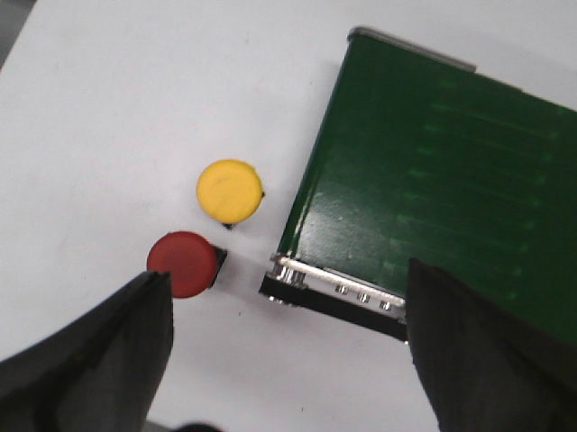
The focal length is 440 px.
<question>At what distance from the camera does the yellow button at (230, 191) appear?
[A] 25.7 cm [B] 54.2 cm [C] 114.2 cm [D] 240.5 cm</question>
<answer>[A] 25.7 cm</answer>
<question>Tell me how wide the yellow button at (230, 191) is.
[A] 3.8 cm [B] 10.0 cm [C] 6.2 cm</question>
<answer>[A] 3.8 cm</answer>
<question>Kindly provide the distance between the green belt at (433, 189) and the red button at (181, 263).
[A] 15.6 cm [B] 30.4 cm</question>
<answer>[A] 15.6 cm</answer>
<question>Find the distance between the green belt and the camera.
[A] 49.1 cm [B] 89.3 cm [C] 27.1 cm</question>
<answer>[C] 27.1 cm</answer>
